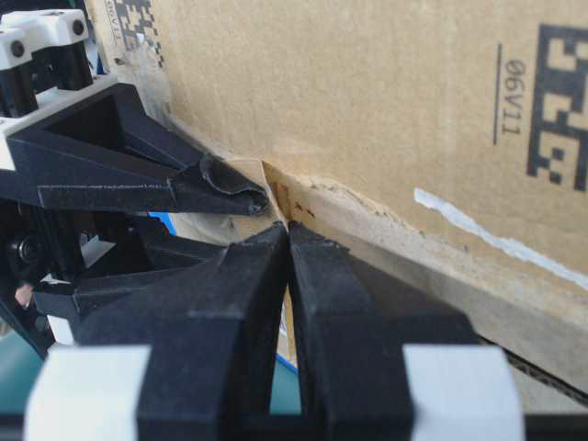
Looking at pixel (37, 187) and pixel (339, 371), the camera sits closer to pixel (339, 371).
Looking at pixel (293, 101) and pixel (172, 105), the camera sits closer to pixel (293, 101).
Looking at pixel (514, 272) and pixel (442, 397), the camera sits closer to pixel (442, 397).
